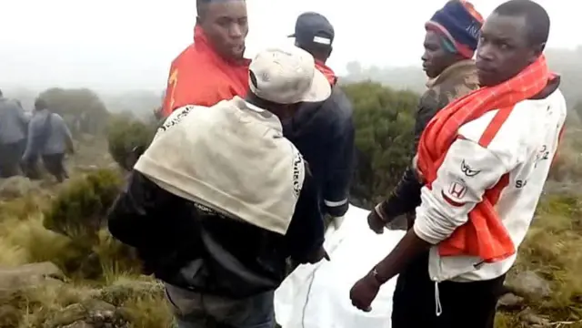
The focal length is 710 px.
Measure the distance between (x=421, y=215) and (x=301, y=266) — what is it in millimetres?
1489

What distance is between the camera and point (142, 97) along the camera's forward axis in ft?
37.7

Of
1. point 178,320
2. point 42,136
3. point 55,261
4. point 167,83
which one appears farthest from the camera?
point 42,136

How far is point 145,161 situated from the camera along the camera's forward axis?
6.25 ft

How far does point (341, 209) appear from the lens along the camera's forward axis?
327cm

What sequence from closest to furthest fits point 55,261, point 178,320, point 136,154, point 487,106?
point 487,106 < point 178,320 < point 136,154 < point 55,261

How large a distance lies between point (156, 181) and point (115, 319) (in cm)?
186

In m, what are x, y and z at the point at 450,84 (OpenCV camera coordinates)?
(0.55, -0.27, 2.46)

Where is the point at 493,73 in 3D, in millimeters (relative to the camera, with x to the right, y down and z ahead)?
(549, -245, 1938)

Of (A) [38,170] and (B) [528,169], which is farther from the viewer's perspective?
(A) [38,170]

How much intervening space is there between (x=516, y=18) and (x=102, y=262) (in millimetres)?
3505

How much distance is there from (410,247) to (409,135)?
368 centimetres

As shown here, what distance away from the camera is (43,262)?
15.2ft

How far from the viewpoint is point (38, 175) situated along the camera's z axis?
10820mm

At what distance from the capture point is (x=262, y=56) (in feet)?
6.28

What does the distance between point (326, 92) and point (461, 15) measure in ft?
2.19

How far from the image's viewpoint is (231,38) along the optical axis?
2.64m

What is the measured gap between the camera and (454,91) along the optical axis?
8.00 ft

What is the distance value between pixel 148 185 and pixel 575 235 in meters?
4.25

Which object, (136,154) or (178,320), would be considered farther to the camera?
(136,154)

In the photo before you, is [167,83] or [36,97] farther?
[36,97]

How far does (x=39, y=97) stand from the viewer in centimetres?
1154

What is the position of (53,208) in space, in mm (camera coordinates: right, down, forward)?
(-1730, 321, 5199)
